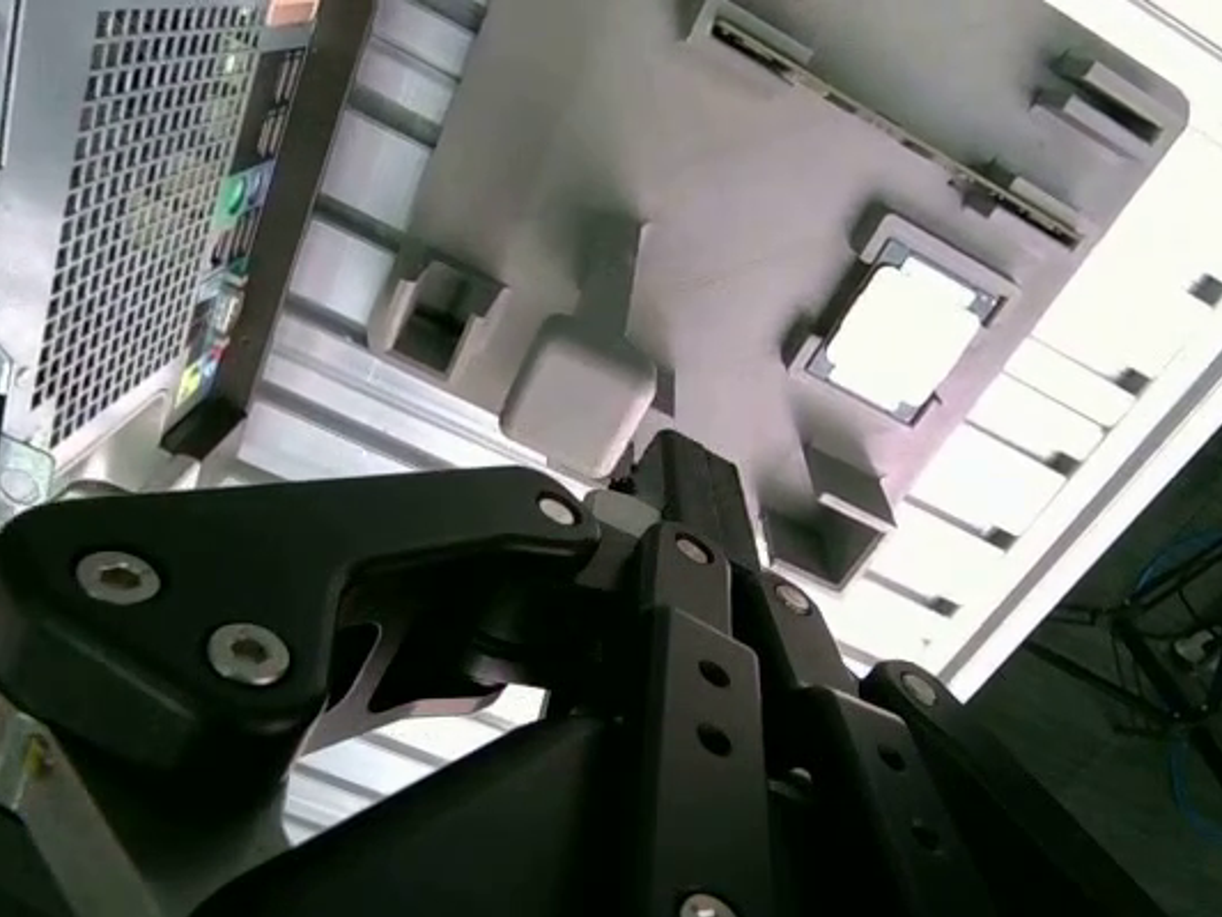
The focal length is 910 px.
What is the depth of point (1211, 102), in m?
0.295
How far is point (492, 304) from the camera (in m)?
0.314
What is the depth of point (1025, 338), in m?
0.339
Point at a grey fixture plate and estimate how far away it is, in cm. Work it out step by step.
Pixel: (591, 113)
Edge pixels: (463, 86), (1040, 314)
Size in pixels = sqrt((1040 - 463)^2 + (314 - 86)^2) = 620 px
Actual size ≈ 21.7 cm
Distance = focal length * actual size / size in pixels = 910 * 21.7 / 620 = 31.9 cm
